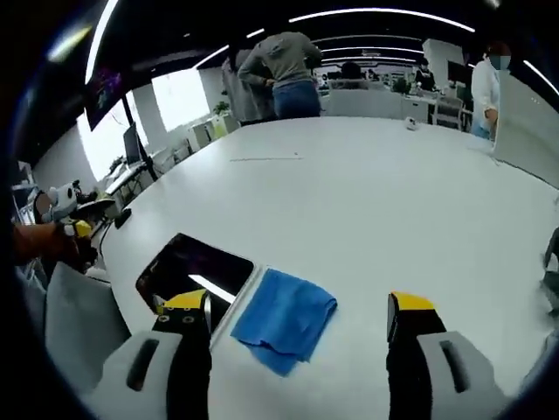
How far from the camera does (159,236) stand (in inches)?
13.27

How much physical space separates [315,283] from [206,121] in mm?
4991

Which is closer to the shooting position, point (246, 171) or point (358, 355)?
point (358, 355)

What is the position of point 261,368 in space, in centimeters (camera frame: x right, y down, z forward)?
(-2.8, 15.7, 13.4)

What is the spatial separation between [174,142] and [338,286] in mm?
5093

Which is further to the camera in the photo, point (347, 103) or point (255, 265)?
point (347, 103)

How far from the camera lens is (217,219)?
0.34m

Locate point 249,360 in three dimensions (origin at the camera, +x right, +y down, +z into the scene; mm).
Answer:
(-41, 153, 142)

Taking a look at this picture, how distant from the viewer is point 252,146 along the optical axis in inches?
26.24

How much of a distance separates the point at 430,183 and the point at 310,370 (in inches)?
15.67

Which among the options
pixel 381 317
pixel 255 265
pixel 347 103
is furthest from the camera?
pixel 347 103

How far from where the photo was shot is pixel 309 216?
29.8cm

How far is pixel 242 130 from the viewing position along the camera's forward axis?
980 millimetres

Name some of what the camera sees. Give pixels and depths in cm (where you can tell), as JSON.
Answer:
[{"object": "mirror", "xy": [196, 267]}, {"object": "cloth", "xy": [284, 320], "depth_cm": 16.4}]

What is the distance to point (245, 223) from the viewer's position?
31.5cm

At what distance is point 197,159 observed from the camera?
72.5 cm

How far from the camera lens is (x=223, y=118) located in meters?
3.44

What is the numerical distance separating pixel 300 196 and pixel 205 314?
287 millimetres
